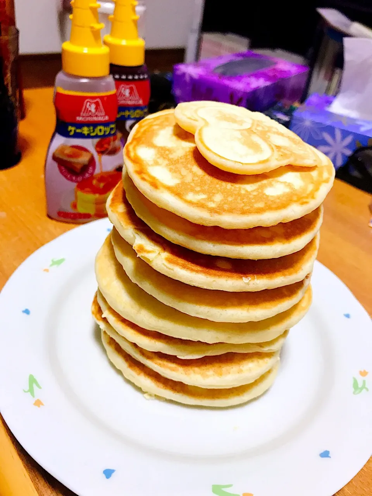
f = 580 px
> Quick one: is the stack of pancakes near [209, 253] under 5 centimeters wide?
nope
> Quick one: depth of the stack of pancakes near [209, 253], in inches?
13.3 inches
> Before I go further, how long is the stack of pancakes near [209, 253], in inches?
7.3 inches
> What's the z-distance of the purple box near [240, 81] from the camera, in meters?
0.692 meters
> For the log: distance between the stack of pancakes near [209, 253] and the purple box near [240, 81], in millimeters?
412 millimeters
